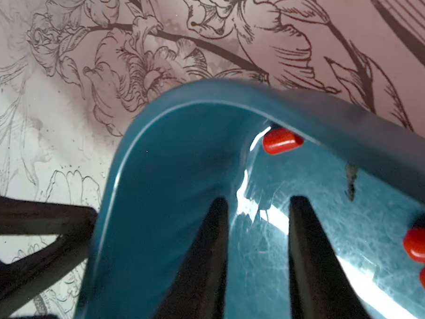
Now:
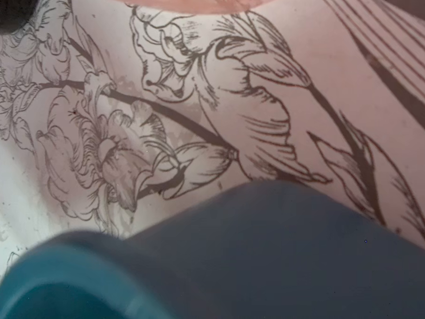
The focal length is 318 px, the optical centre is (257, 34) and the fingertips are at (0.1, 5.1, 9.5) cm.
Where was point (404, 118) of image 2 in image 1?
[396, 43]
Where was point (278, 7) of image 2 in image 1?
out of view
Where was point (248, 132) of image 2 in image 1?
[277, 59]
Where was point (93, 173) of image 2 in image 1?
[139, 99]
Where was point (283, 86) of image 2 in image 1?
[307, 23]
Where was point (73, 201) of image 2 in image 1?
[118, 123]
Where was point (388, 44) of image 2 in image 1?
out of view
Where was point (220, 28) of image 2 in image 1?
out of view
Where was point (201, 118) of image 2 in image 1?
[238, 50]
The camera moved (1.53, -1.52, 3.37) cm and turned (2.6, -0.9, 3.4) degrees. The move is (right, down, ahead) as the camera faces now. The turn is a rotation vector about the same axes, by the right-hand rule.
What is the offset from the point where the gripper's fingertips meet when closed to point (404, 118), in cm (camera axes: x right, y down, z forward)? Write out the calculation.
In image 1: (396, 43)
Lens distortion: small
Corrected for the turn = (396, 43) rotated by (-2.6, 0.9, -3.4) degrees = (403, 49)
Shift in y = 49 - 118 = -69 px
Pixels from centre = 49 - 34 = 15 px
Depth = (focal length × move down - pixels from centre × move ahead) / shift = (318 × (-1.52) - 15 × 3.37) / (-69) = (-483.36 - 50.55) / (-69) = -533.91 / (-69) = 7.7 cm
Right of the camera = (x - centre x) × depth / focal length = (404 - 257) × 7.7 / 318 = 3.6 cm
Down from the camera = (y - centre y) × depth / focal length = (118 - 34) × 7.7 / 318 = 2.0 cm
Offset = (right, down, depth) - fingertips = (3.6, 2.0, 7.7) - (0.1, 5.1, 9.5) = (3.5, -3.1, -1.8) cm
Is that point where the fingertips would close? no
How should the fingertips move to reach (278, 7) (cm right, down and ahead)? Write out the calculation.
In image 1: out of view, so can't triangulate
Depth by eye ≈ 10.5 cm
Right of the camera = (x - centre x) × depth / focal length = (278 - 257) × 10.5 / 318 = 0.7 cm
Down from the camera = (y - centre y) × depth / focal length = (7 - 34) × 10.5 / 318 = -0.9 cm
Offset = (right, down, depth) - fingertips = (0.7, -0.9, 10.5) - (0.1, 5.1, 9.5) = (0.6, -6.0, 1.0) cm
Is that point where the fingertips would close? no
